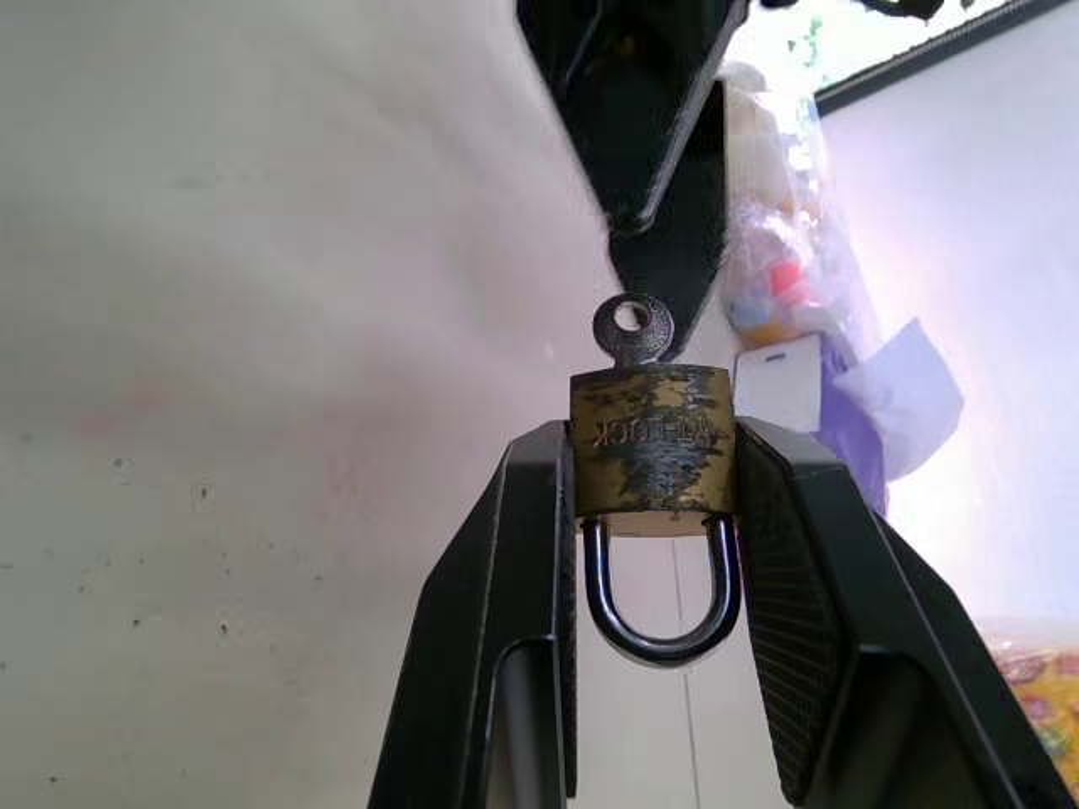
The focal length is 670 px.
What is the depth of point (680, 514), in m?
0.089
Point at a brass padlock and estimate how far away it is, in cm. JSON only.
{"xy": [653, 442], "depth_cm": 9.0}
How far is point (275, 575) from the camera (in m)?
0.146
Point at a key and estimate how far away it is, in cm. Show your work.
Pixel: (633, 329)
Opposite edges: (594, 330), (673, 330)
Apparent span = 673 - 594 = 79 px
True span ≈ 1.3 cm
Distance from the camera = focal length * true span / apparent span = 670 * 1.3 / 79 = 11.0 cm
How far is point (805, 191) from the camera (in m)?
0.458
